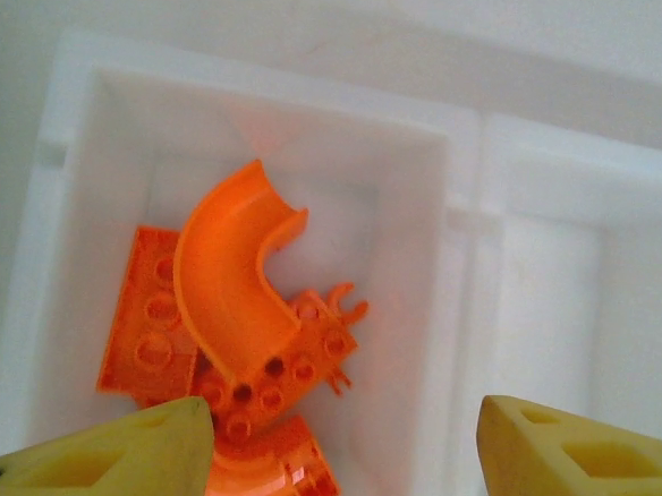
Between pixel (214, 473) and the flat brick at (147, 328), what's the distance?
roughly 0.06 m

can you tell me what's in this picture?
a few orange plastic toy building pieces, one of them a curved chute, sit in a white bin below two yellow gripper fingers, with another white bin on the right.

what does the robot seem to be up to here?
it looks like it's getting ready to pick up a toy piece from a bin.

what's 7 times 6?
7 times 6 is 42.

